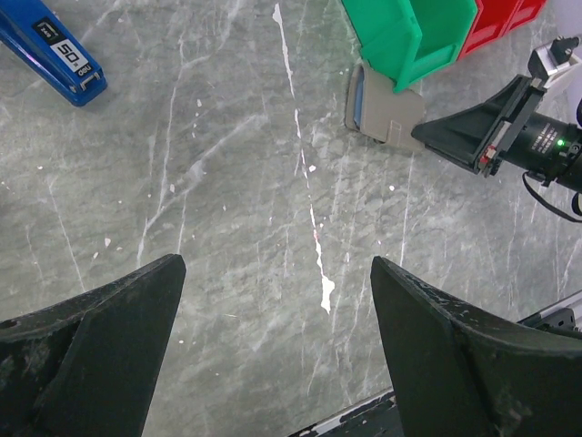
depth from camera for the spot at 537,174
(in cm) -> 37.5 centimeters
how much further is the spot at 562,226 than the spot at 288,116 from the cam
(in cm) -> 24.5 centimeters
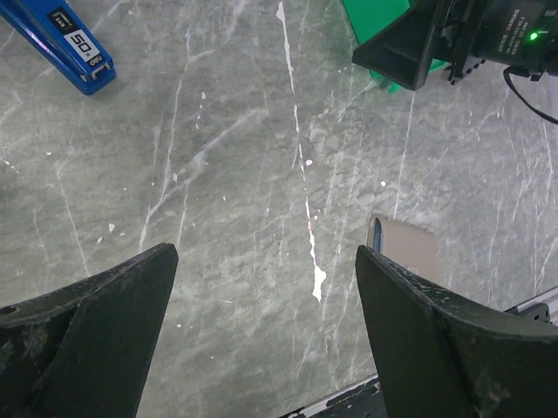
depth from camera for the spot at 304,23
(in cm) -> 38.1 centimeters
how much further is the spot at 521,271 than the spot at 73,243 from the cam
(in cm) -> 31.0 centimeters
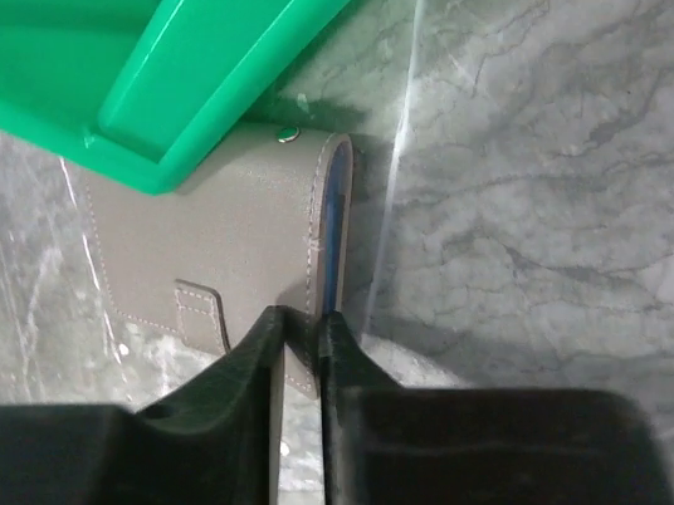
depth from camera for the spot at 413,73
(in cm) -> 12.3 centimeters
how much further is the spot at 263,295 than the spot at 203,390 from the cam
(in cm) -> 6.2 centimeters
